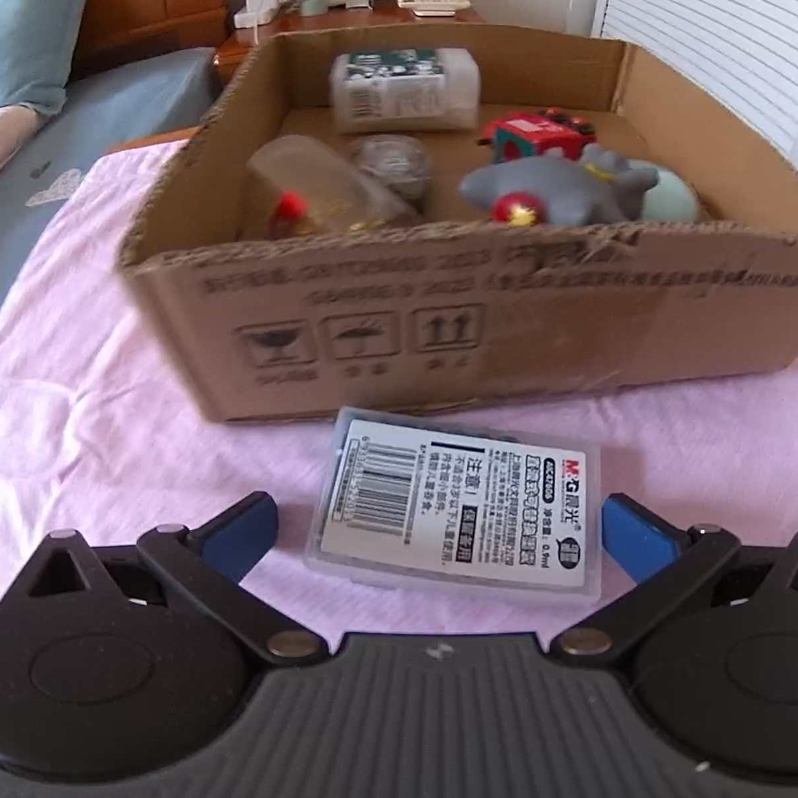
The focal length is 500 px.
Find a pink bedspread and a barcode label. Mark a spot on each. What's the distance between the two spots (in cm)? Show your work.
Pink bedspread: pixel (47, 413), depth ≈ 16.4 cm
Barcode label: pixel (454, 505), depth ≈ 14.4 cm
Offset in the image plane ≈ 17.5 cm
Depth offset = 16.4 − 14.4 = 2.0 cm
Straight-line distance = √(offset in the image plane² + depth offset²) = √(17.5² + 2.0²) = 17.6 cm
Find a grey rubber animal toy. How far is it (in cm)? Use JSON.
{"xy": [551, 192], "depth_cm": 15.0}
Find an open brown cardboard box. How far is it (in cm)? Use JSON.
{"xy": [513, 333], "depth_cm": 14.4}
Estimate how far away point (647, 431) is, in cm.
17.3
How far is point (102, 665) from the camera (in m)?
0.046
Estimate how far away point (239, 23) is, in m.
0.693
